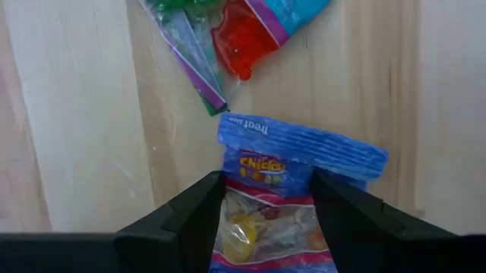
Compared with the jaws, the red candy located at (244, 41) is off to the left.
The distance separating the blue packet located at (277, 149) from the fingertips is 2.0 cm.
